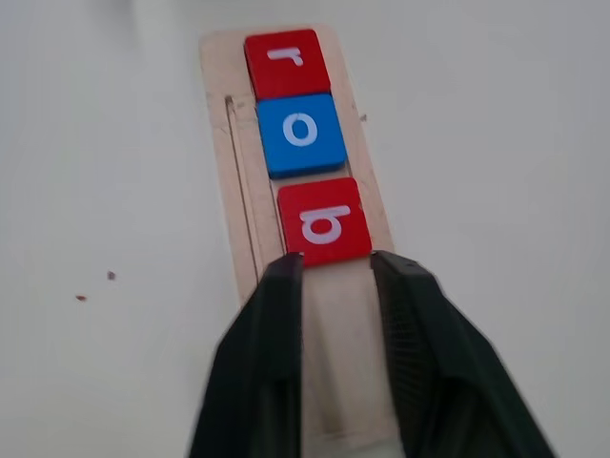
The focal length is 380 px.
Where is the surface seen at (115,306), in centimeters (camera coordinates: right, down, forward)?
(-6.5, 2.8, 13.2)

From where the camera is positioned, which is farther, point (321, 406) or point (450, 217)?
point (450, 217)

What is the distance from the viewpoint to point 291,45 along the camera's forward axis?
14.7 centimetres

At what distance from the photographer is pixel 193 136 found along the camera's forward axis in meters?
0.150

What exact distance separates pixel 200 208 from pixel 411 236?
0.080 m

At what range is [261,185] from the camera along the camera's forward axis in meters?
0.136

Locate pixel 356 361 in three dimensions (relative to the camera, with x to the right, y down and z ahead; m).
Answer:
(0.017, 0.039, 0.111)

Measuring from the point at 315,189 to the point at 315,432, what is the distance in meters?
0.074

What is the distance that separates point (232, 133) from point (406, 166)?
69mm

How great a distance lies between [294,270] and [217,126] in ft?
0.274

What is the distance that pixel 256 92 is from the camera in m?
0.139

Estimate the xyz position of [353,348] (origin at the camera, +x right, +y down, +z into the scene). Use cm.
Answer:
(1.6, 3.6, 11.2)

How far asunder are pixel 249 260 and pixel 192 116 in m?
0.066

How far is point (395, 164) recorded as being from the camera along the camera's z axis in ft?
0.491

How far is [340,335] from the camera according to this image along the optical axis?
0.113m

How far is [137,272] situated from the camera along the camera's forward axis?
5.32 inches

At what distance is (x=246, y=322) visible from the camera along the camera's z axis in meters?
0.071

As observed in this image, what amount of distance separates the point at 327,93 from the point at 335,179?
0.036 meters

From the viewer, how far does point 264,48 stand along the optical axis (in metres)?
0.145
